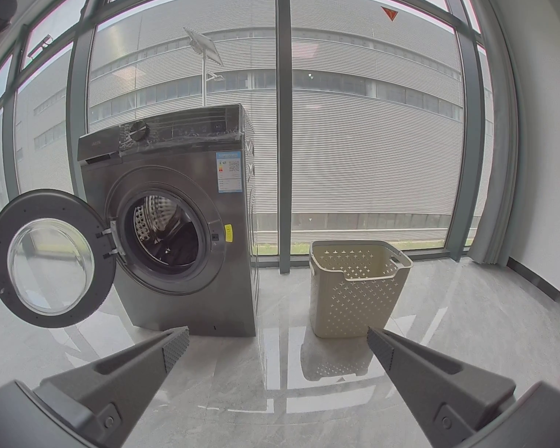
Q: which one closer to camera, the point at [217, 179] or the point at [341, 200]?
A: point at [217, 179]
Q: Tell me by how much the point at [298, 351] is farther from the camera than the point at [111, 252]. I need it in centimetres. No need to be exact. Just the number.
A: 14
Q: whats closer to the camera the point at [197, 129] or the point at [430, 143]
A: point at [197, 129]
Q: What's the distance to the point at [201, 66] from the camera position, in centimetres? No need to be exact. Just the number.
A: 89
